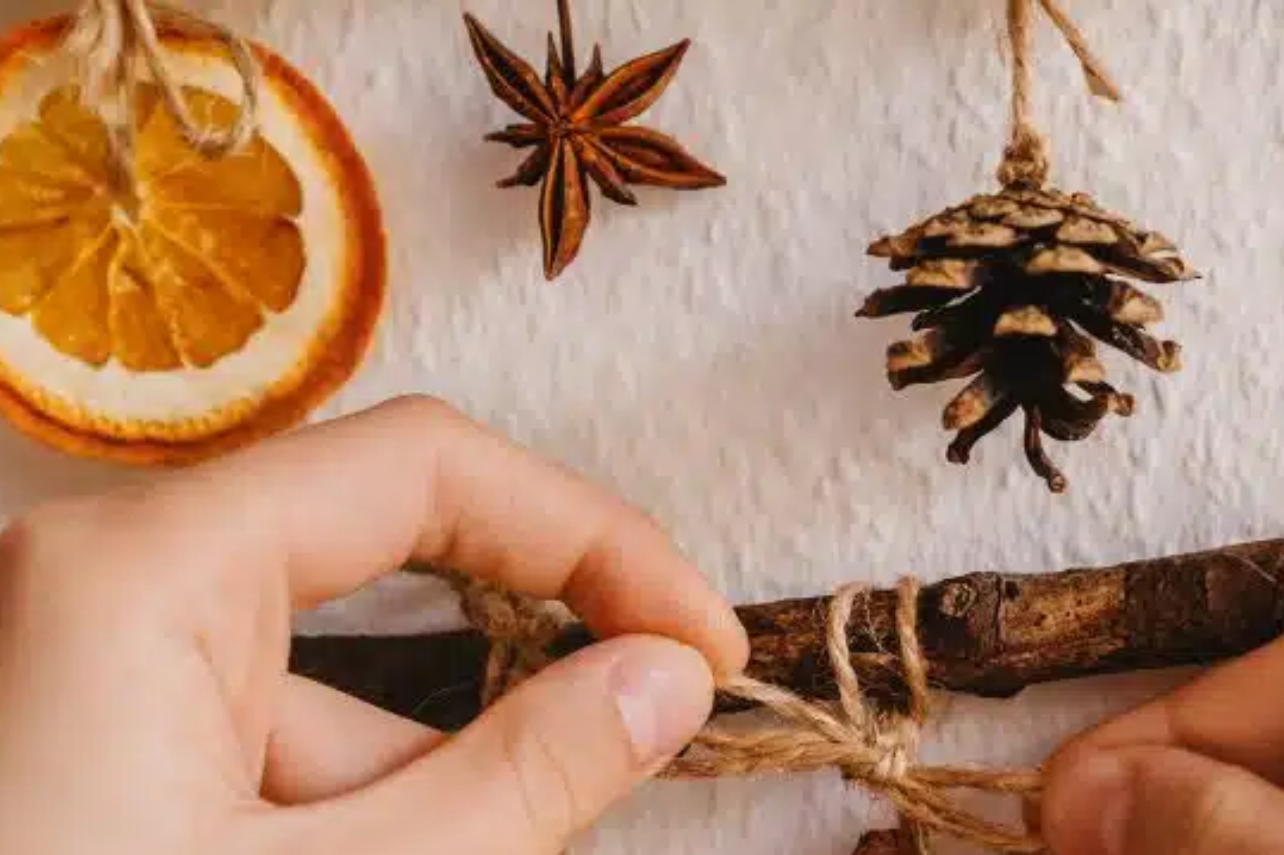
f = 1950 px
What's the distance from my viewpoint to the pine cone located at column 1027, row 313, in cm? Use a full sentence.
From the lens, the pine cone located at column 1027, row 313 is about 24.3 centimeters away.

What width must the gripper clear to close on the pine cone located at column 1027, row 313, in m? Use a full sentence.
The breadth of the pine cone located at column 1027, row 313 is about 0.043 meters.

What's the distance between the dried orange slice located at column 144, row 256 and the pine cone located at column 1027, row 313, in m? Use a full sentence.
The direct distance between the dried orange slice located at column 144, row 256 and the pine cone located at column 1027, row 313 works out to 0.138 meters.

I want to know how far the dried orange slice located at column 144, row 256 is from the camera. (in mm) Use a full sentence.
The dried orange slice located at column 144, row 256 lies at roughly 292 millimeters from the camera.

